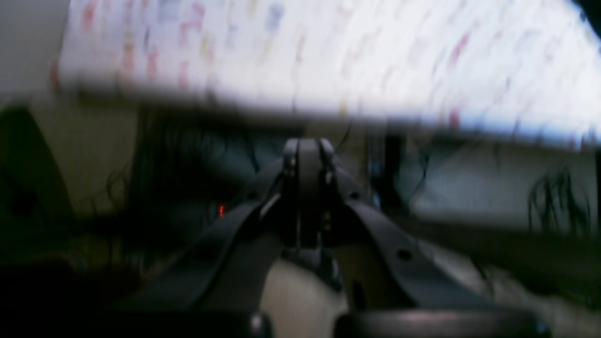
So how far away from us is the spot at [590, 89] in this picture? In inches, please. Leave out the unit. -> 8.0
So how far away from us is the spot at [587, 15] in this picture? In inches, please. Leave out the unit. -> 8.3
So how far away from us is the spot at [347, 57] in this picture? In inches, please. Leave out the unit. -> 8.4
So how far away from us is the spot at [584, 45] in this picture? In inches, please. Leave out the unit. -> 8.2
